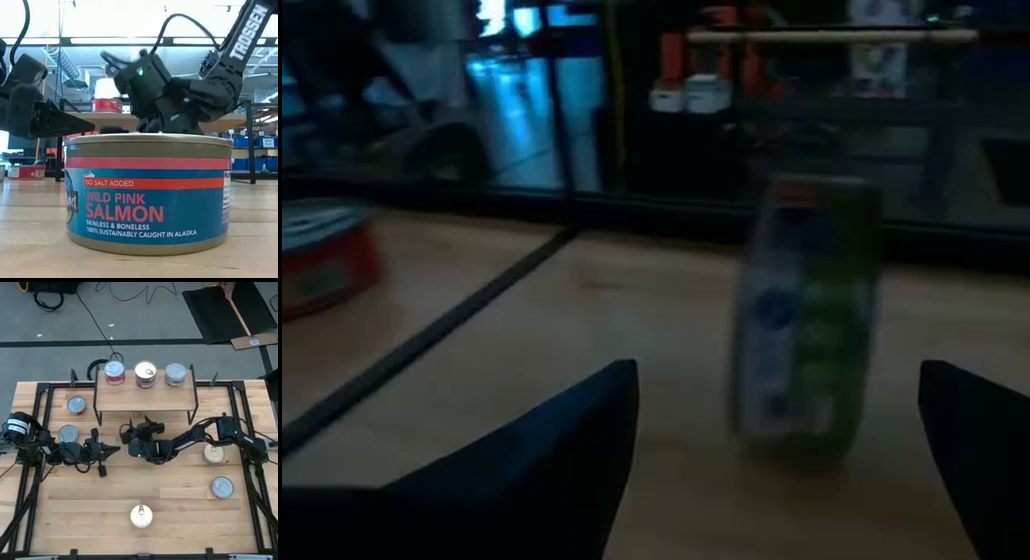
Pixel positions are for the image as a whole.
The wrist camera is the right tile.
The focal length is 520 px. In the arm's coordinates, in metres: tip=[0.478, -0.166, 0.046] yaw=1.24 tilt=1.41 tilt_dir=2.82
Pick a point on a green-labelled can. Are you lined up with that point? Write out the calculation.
Green-labelled can: at (801, 318)
Going straight down, the gripper lands at: (786, 544)
Gap right in the picture: about 0.006 m
Gap up in the picture: about 0.017 m
Picture right, in the arm's axes = (cos(yaw), sin(yaw)) = (cos(1.24), sin(1.24)) = (0.325, 0.946)
Picture up, in the arm's axes = (-sin(yaw), cos(yaw)) = (-0.946, 0.325)
Move = gap right * picture right + gap up * picture up = 0.006 * (0.325, 0.946) + 0.017 * (-0.946, 0.325) = (-0.014, 0.011) m
Target = tip + move = (0.478, -0.166) + (-0.014, 0.011) = (0.464, -0.155) m
Length of the move = sqrt((-0.014)^2 + 0.011^2) = 0.018 m
Lined up (within 0.02 m)? 0.018 < 0.02, so yes
